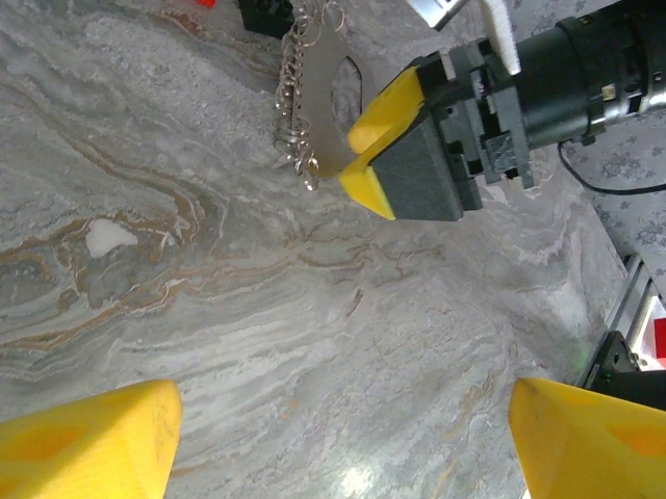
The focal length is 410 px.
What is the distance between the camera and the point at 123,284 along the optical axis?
19.1cm

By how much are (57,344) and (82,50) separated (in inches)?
6.01

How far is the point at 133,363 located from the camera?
184 millimetres

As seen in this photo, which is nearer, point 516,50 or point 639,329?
point 516,50

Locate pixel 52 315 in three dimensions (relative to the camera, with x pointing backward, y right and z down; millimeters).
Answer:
(-171, -121, 28)

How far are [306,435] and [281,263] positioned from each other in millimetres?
97

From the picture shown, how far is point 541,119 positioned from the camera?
0.200 metres

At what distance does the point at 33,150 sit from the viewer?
0.186 metres

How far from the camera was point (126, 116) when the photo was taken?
0.711 feet

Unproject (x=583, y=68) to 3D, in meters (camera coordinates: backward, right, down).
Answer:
(-0.188, 0.114, -0.085)

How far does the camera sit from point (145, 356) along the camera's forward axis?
0.615ft

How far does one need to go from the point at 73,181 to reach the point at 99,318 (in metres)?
0.067

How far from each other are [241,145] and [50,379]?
160 mm

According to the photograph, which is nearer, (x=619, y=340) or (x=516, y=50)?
(x=516, y=50)

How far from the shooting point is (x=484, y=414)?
31.0 cm

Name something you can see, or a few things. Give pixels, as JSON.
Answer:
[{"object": "keyring", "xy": [321, 99]}, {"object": "small black cube", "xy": [265, 11]}]

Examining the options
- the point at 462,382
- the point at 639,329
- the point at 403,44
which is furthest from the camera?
the point at 639,329

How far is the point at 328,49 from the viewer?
1.090ft
